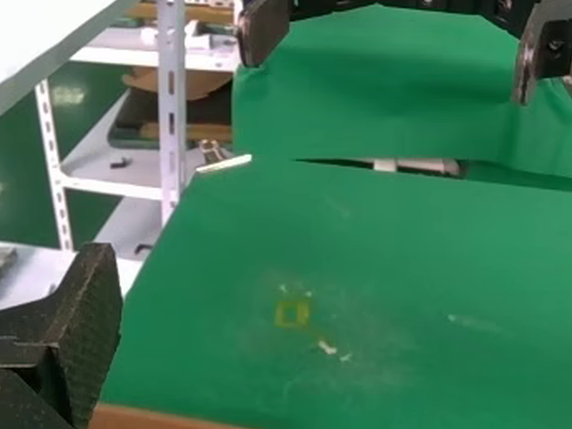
Distance of point column 328, row 45 from the lens?
Answer: 1.33 m
what depth is point column 120, row 163 at
Answer: 1.90 m
Which is the more faraway one, point column 562, row 403 or point column 258, row 246?
Answer: Point column 258, row 246
Which is nearest the camera out of point column 315, row 236 and point column 65, row 215?
Answer: Point column 315, row 236
If you stretched a string from point column 328, row 45 straight to point column 258, row 246, how long would it be?
Answer: 0.65 m
Estimate how far point column 65, row 215 lies from point column 120, row 163 in the physical scene.
Answer: 0.20 m
3 m: is point column 453, row 150 farther than that from the camera? Reply YES or NO.
Answer: NO
What distance is there between point column 453, row 150 and point column 315, row 236?
Answer: 0.67 m
